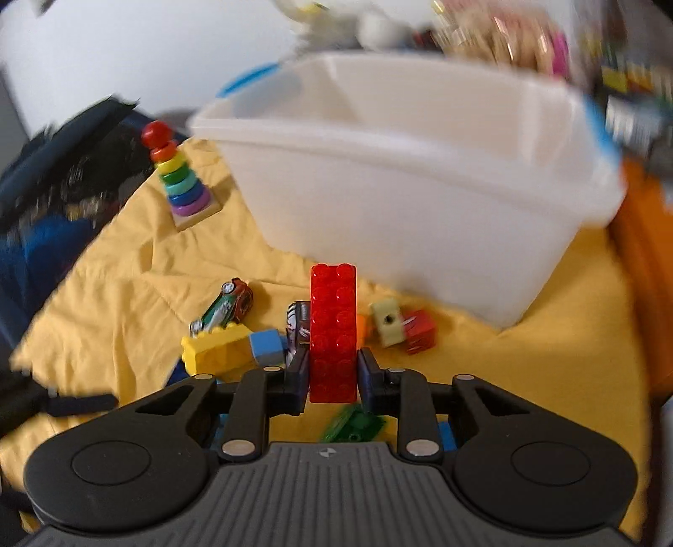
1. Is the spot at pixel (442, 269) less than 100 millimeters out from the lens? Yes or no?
No.
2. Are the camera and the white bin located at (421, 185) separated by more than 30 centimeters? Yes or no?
No.
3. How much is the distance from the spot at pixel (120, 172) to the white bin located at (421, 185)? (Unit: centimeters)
103.2 centimeters.
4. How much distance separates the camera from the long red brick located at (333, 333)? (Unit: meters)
0.138 meters.
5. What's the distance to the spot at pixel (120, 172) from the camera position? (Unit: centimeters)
79.7 centimeters.
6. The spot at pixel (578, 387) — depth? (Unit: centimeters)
15.2 centimeters.
